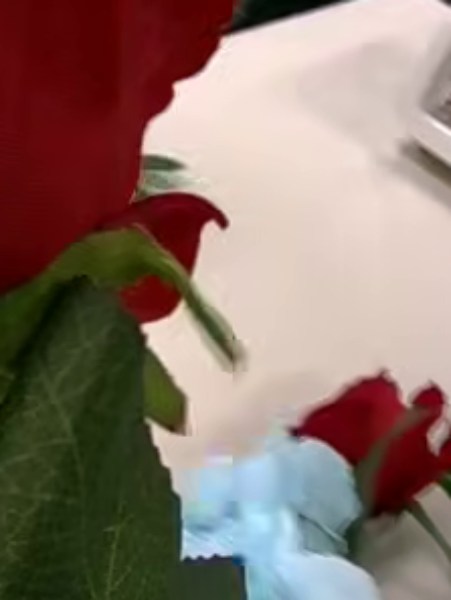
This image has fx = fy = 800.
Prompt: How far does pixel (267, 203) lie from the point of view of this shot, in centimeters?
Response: 60.7 centimeters

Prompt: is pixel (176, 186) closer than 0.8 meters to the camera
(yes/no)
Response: Yes

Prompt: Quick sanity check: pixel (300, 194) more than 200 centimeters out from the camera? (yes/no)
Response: No

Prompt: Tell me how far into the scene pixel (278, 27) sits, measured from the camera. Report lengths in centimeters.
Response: 84.5 centimeters

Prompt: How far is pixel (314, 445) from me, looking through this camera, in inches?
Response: 13.3 inches

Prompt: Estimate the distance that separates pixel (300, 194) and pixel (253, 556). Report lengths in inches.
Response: 15.3 inches

